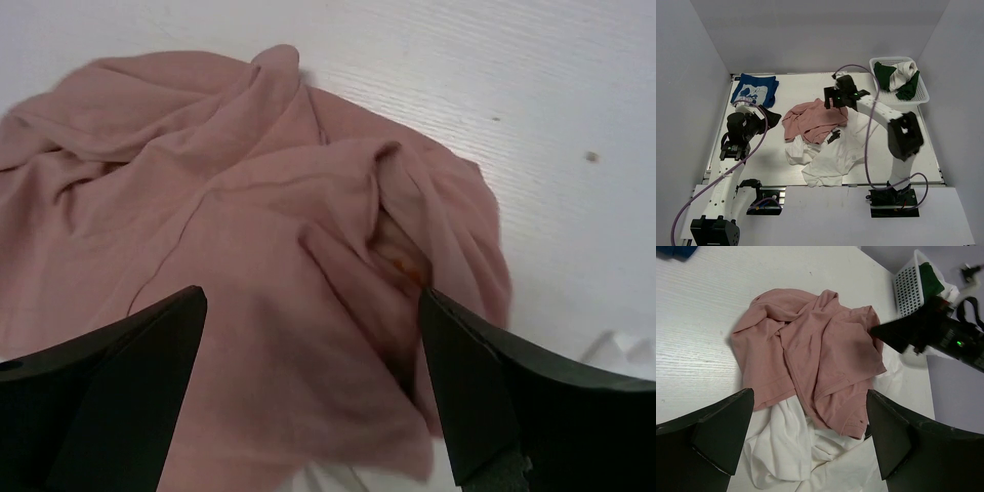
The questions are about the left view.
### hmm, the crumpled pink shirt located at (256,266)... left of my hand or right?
left

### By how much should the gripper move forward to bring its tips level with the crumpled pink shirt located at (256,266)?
around 1.2 inches

